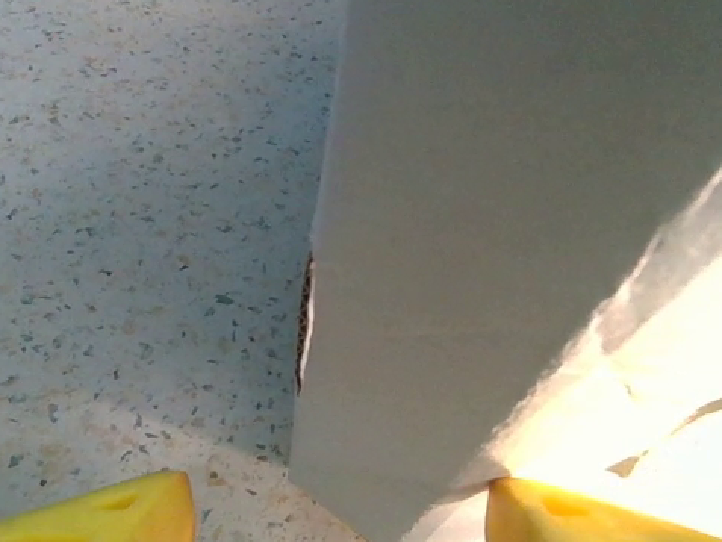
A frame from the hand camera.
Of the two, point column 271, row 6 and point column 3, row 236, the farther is point column 271, row 6.
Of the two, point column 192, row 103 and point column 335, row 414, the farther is point column 192, row 103.
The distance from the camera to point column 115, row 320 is 158mm.
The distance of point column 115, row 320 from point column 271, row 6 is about 167mm.
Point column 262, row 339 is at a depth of 168mm.
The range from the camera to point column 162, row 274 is 170mm.
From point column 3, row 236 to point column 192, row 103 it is 83mm.
